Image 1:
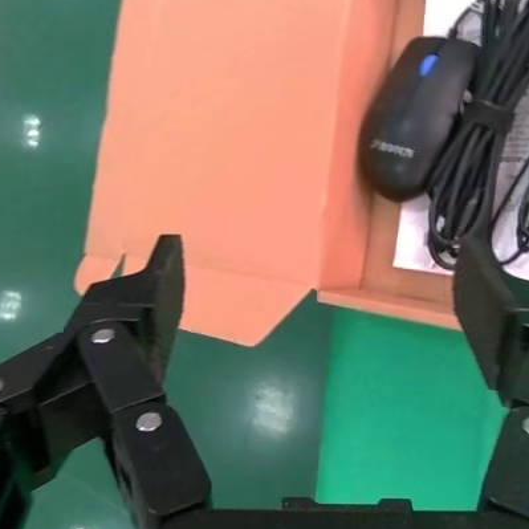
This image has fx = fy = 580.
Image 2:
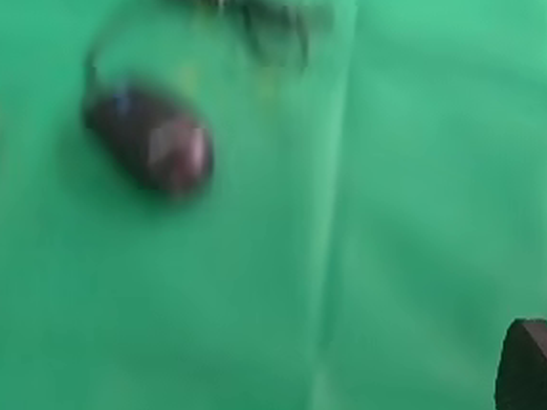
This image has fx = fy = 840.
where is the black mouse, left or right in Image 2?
left
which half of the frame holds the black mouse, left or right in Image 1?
right
